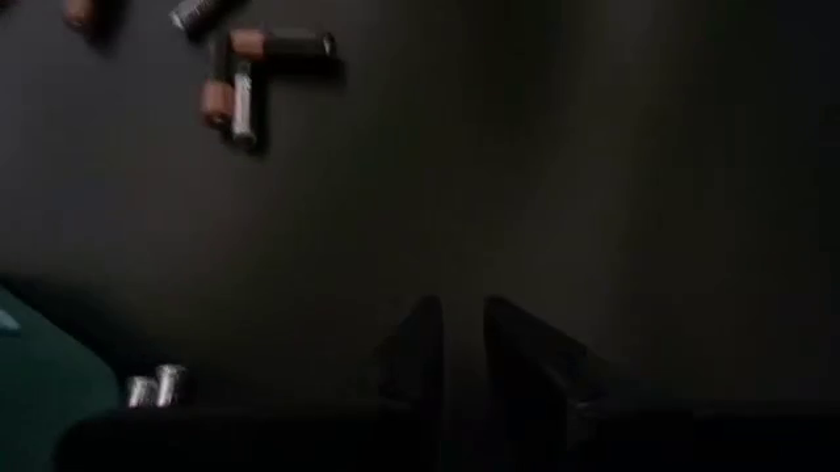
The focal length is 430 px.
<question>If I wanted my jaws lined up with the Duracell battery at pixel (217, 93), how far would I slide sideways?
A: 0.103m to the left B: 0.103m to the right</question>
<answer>A</answer>
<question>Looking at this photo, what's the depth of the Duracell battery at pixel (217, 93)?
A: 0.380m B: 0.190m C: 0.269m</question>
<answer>B</answer>
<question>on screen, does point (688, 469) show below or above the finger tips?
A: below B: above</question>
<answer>A</answer>
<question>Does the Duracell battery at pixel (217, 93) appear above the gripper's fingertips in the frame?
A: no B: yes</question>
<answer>B</answer>
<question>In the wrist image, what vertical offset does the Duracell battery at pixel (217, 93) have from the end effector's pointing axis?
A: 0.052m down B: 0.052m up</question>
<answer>B</answer>
